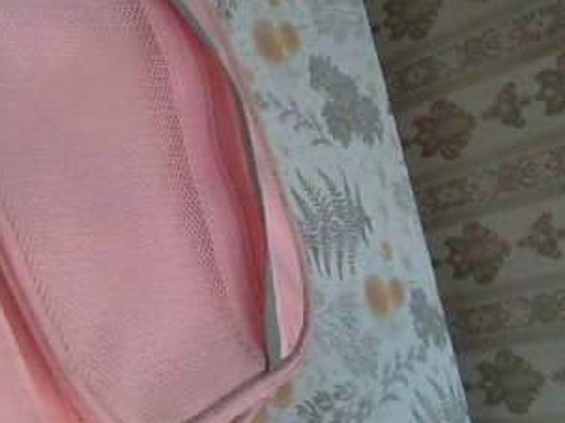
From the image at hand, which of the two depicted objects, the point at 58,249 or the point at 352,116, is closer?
the point at 58,249

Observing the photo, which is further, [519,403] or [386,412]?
[519,403]

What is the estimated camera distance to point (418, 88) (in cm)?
85.9

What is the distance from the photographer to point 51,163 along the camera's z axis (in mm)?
240

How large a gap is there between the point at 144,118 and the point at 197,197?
38 mm

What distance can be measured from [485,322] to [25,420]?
0.686 meters

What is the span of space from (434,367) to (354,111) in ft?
0.845

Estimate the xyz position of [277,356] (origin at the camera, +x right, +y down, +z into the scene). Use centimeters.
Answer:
(-0.2, 5.8, 29.2)

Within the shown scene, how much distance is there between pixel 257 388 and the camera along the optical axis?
274mm

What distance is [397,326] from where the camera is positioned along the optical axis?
675 mm

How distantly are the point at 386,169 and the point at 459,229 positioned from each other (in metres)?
0.141

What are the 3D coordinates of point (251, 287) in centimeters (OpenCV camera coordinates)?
(-1.3, 3.2, 30.3)

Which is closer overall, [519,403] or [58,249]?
[58,249]

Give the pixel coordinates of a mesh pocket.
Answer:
(92, 176)

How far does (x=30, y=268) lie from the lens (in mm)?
219

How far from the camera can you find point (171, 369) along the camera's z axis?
0.813 ft

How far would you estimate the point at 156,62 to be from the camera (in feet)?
0.976

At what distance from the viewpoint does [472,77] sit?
32.45 inches
